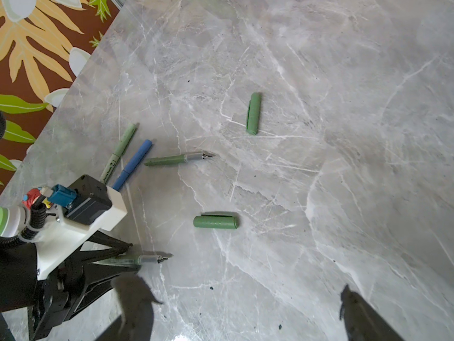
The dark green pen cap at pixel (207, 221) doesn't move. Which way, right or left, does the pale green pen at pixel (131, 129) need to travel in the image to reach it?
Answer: Right
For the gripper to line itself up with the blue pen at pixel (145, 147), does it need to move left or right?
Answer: Left
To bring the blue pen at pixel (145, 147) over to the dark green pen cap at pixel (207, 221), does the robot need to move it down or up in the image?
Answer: Down
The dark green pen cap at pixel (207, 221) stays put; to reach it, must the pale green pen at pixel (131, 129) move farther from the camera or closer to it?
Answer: Closer
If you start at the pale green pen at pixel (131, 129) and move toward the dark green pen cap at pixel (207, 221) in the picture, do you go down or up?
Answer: Down
